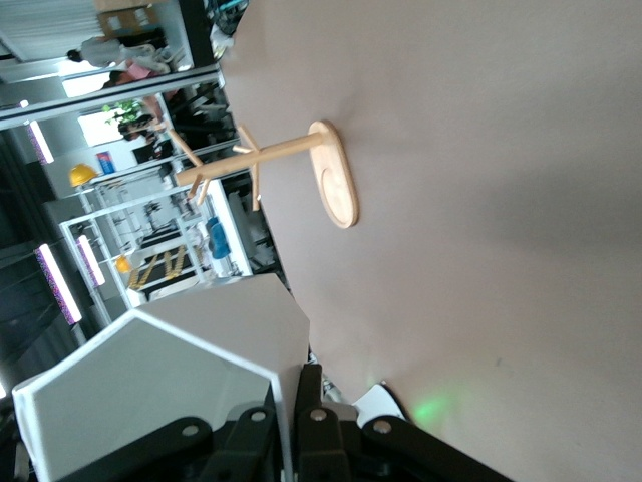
what is distance between point column 132, row 428 and point column 539, row 228
Report lengths in inches.
My estimate is 15.4 in.

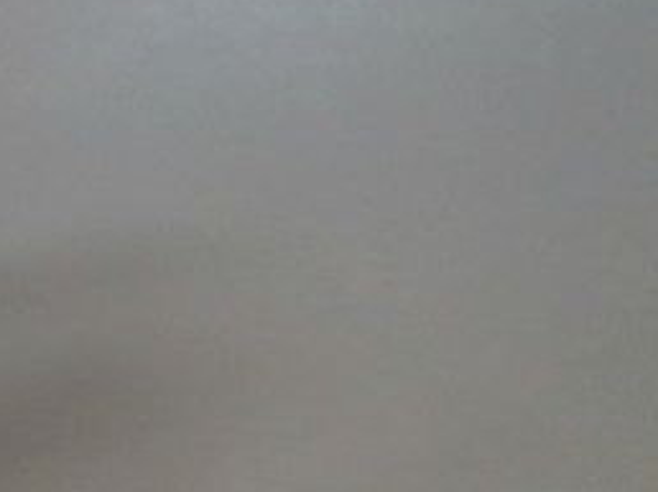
what is distance between point column 108, row 200 and point column 554, row 396
Report lengths in inches.
My estimate is 13.0 in.

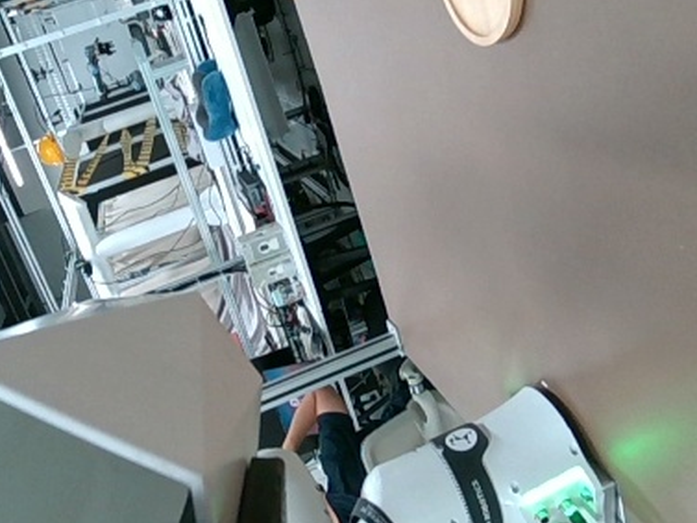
what is distance between point column 500, row 385 and point column 635, row 292
Report lengths in inches.
My estimate is 17.8 in.

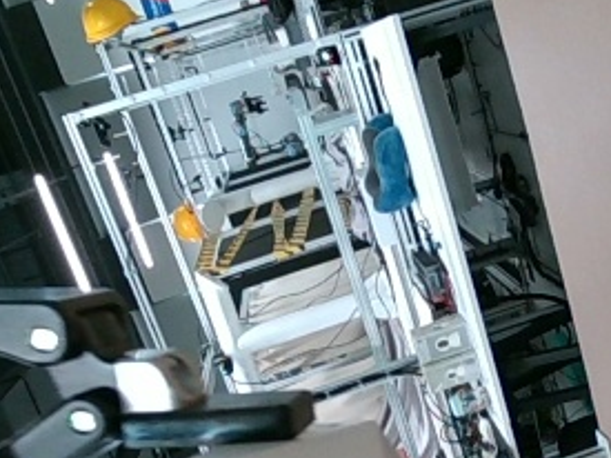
what is distance between point column 154, row 374 and point column 185, row 452
Report lengths in inches.
My estimate is 0.9 in.

